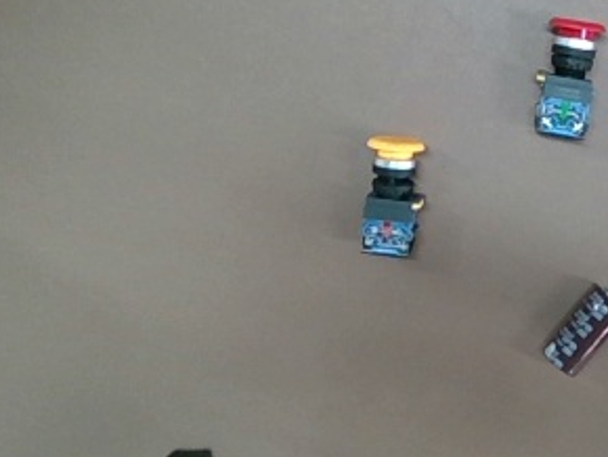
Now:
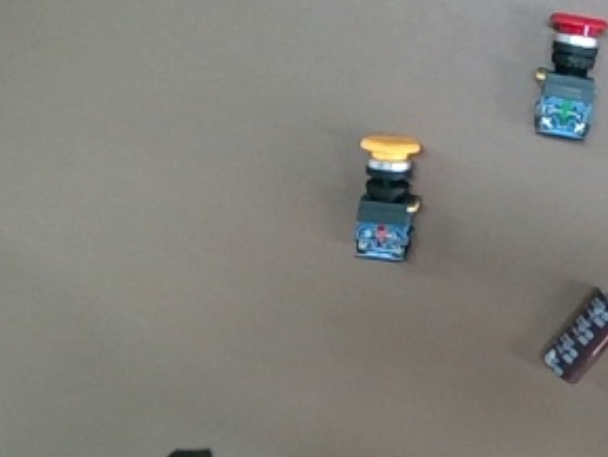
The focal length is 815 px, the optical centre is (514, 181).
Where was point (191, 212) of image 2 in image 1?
[203, 211]
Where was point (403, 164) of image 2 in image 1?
[408, 163]
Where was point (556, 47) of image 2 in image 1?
[555, 50]
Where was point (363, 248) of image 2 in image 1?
[369, 244]
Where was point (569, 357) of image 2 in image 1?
[568, 350]
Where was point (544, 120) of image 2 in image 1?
[543, 120]
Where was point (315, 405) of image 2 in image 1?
[321, 399]
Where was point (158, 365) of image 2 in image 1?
[168, 360]
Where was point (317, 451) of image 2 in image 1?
[323, 445]
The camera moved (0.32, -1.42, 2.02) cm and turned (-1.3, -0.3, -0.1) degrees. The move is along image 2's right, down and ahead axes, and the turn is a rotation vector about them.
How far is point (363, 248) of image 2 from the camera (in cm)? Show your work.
In image 1: (369, 244)
Lens distortion: small
Without the rotation = (369, 244) rotated by (1.3, 0.3, 0.1) degrees = (374, 225)
Disparity in y = 225 - 248 = -23 px
Pixels from centre = 225 - 181 = 44 px
Depth = (focal length × move down - pixels from centre × move ahead) / disparity = (815 × (-1.42) - 44 × 2.02) / (-23) = (-1157.3 - 88.88) / (-23) = -1246.18 / (-23) = 54.2 cm
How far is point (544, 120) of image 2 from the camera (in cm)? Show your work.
In image 1: (543, 120)
Lens distortion: small
Without the rotation = (543, 120) rotated by (1.3, 0.3, 0.1) degrees = (547, 101)
Disparity in y = 101 - 120 = -19 px
Pixels from centre = 101 - 181 = -80 px
Depth = (focal length × move down - pixels from centre × move ahead) / disparity = (815 × (-1.42) - (-80) × 2.02) / (-19) = (-1157.3 - (-161.6)) / (-19) = -995.7 / (-19) = 52.4 cm
